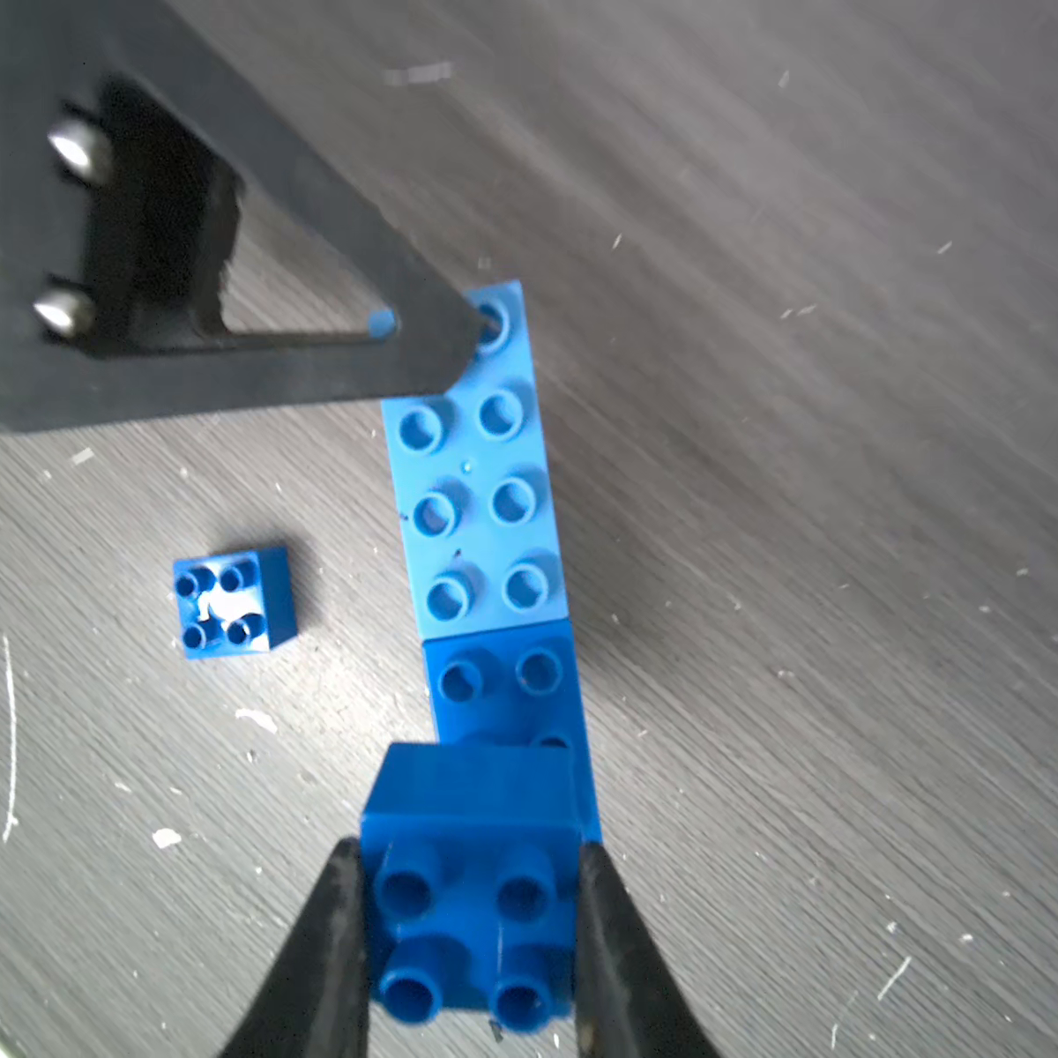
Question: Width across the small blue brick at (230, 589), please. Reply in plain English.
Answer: Close to 1.4 inches.

